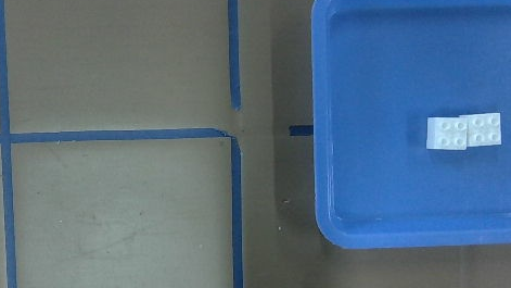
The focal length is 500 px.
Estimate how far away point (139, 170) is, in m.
0.529
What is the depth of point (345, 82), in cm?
52.2
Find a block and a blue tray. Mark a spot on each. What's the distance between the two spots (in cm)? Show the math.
Block: pixel (445, 133), depth: about 50.5 cm
Blue tray: pixel (411, 48), depth: about 51.9 cm
Offset in the image plane: about 9.2 cm
Depth offset = 51.9 - 50.5 = 1.4 cm
Distance = sqrt(offset in the image plane^2 + depth offset^2) = sqrt(9.2^2 + 1.4^2) = 9.3 cm
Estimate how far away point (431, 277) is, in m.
0.535
